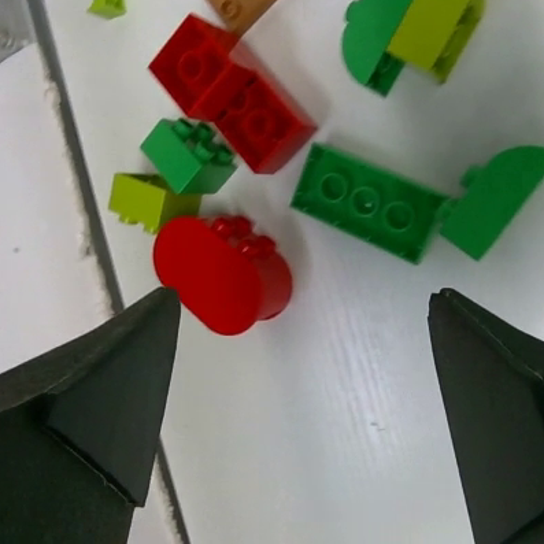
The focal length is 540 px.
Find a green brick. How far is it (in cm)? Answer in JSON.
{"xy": [195, 163], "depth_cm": 24.2}
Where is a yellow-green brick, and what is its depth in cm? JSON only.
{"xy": [441, 19], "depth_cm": 19.8}
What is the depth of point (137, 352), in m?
0.113
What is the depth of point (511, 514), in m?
0.091
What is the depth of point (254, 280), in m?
0.234
